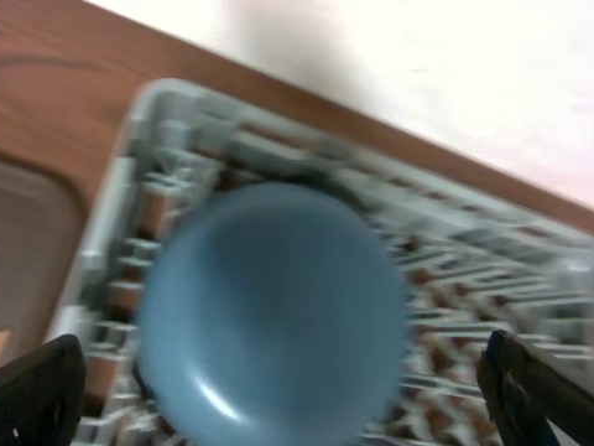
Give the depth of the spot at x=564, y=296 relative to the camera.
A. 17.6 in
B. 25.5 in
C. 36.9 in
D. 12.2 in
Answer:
A
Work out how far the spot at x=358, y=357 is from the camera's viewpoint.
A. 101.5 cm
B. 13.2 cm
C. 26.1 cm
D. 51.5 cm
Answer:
C
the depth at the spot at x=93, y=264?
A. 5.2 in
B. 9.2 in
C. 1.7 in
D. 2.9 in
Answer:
B
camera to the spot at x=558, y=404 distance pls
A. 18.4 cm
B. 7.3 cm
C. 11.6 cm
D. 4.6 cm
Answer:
B
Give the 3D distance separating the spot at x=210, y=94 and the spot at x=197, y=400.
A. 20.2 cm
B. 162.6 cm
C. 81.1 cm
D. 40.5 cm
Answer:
A
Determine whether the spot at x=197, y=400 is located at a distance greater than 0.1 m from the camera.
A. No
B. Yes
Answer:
B
